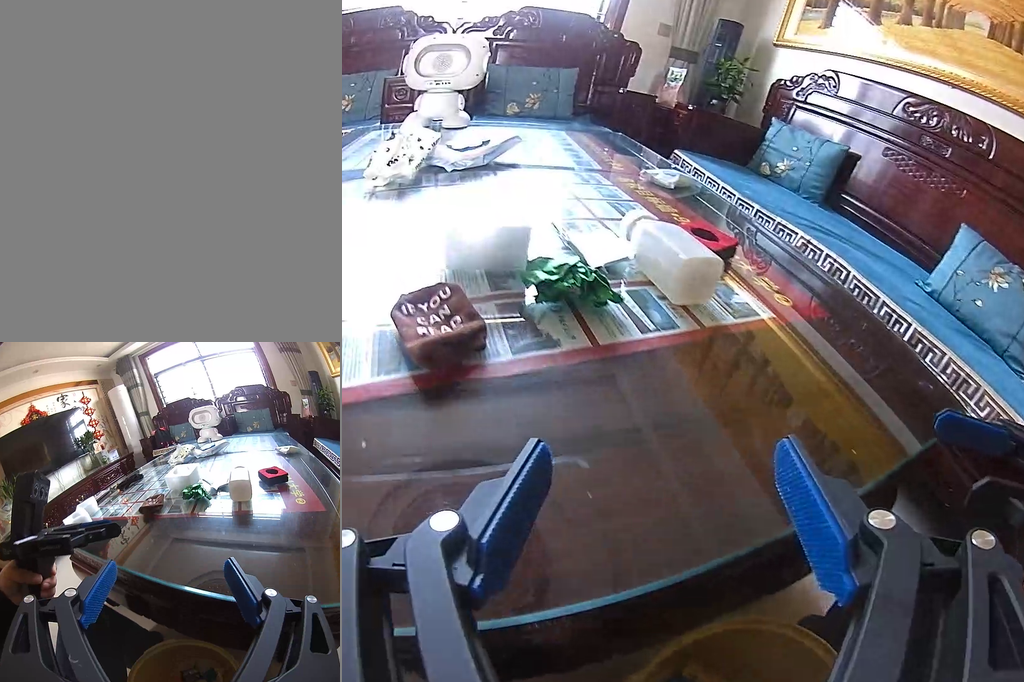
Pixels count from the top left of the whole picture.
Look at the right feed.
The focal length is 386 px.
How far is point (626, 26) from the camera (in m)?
1.80
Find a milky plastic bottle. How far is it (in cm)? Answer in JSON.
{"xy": [676, 261], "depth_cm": 34.0}
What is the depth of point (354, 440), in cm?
16.2
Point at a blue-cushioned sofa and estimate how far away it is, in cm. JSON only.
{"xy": [881, 239], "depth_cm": 138.2}
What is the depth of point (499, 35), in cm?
149.8
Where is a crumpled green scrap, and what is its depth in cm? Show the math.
Position in the image: (568, 285)
Edge pixels: (520, 278), (611, 285)
Span in the image = sqrt((611 - 520)**2 + (285 - 278)**2) = 91 px
Actual span ~ 7.4 cm
Distance = focal length * actual span / span in the image = 386 * 7.4 / 91 = 31.4 cm
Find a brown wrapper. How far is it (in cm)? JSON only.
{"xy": [438, 322], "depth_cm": 24.3}
